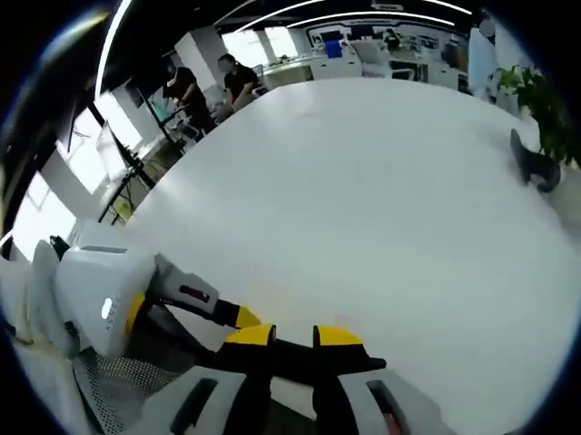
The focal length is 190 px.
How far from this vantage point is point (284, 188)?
0.308 m

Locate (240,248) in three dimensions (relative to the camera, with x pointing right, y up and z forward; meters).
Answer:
(-0.072, -0.022, 0.262)

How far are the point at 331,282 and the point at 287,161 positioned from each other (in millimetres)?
253

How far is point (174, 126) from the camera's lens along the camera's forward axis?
62.92 inches

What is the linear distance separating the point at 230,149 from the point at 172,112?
156.7 centimetres

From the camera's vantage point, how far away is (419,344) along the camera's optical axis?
0.129m

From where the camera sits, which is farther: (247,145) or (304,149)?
(247,145)

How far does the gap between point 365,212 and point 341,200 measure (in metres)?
0.039

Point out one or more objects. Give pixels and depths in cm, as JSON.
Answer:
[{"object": "dark remote", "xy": [300, 355], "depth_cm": 15.5}]

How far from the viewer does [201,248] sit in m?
0.288

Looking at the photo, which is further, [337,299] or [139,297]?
[337,299]

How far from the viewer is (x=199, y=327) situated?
0.205m

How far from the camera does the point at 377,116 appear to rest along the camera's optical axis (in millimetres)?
380

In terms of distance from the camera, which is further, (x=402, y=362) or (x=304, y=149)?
(x=304, y=149)

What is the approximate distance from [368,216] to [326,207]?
58 millimetres

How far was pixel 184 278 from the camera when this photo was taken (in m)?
0.135

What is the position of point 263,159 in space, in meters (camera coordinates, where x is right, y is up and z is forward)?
(-0.060, 0.158, 0.386)

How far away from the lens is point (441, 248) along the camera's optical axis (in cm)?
17.2
